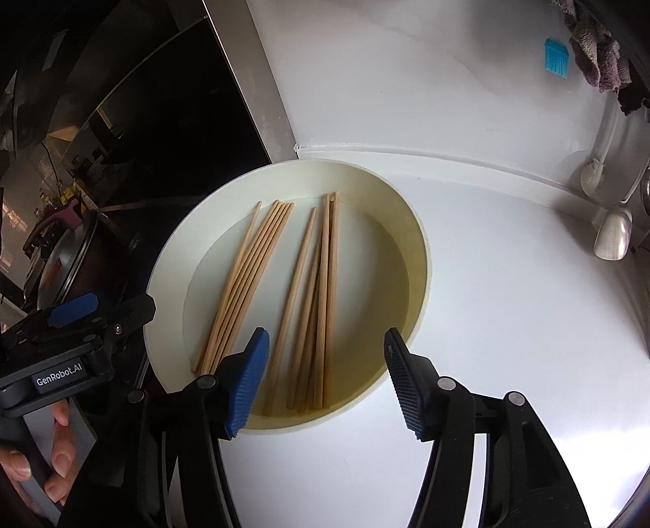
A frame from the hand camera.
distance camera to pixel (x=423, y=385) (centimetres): 7.4
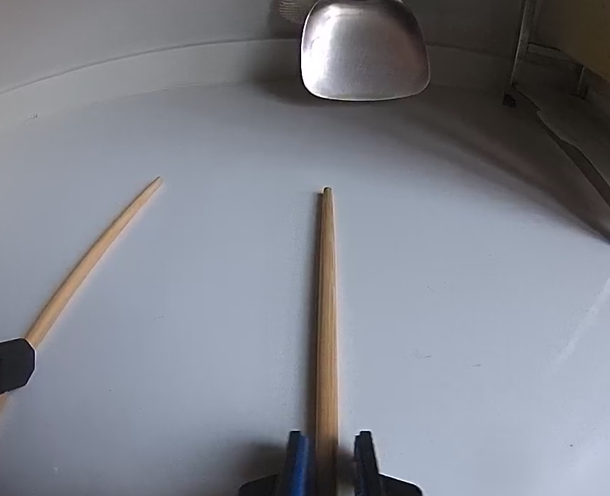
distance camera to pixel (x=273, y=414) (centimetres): 13.0
